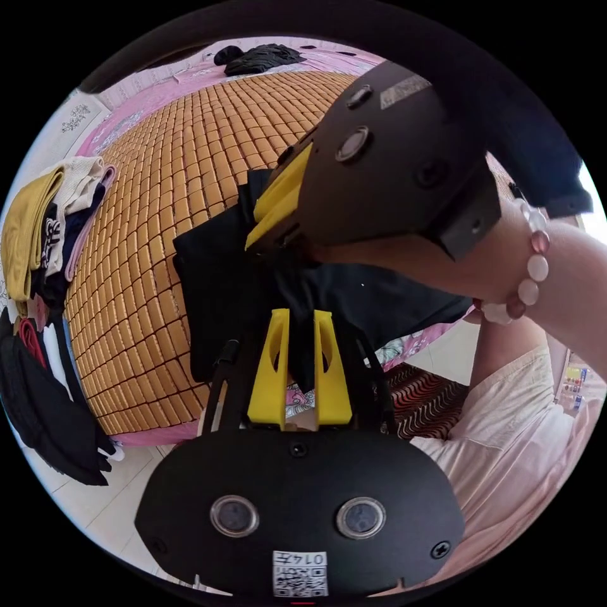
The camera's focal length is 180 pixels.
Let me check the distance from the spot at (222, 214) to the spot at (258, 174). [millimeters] 73 millimeters.
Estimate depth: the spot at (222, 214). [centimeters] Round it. 18 centimeters.
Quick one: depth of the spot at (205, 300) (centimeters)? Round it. 18 centimeters.
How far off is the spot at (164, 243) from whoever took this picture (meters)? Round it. 0.18 meters.
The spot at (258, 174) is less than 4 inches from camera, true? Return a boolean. False
